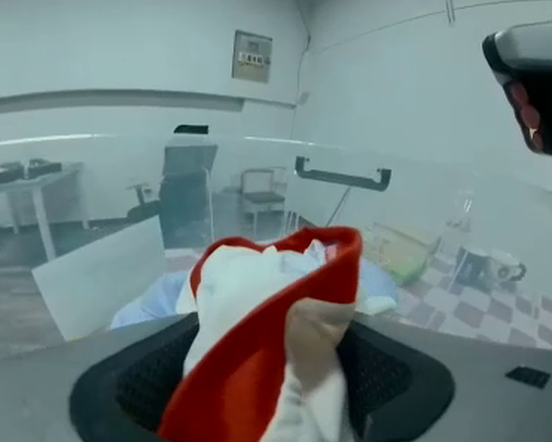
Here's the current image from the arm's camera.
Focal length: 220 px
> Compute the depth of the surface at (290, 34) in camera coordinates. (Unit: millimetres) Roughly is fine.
2208 millimeters.
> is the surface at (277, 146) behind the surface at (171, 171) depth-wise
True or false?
True.
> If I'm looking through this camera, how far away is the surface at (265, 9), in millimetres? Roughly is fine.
1957 millimeters.
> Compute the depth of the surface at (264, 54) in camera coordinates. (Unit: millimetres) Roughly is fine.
2192 millimeters.
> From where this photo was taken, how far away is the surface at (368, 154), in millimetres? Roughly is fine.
358 millimeters.
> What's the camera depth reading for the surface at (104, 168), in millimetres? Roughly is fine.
187 millimeters.
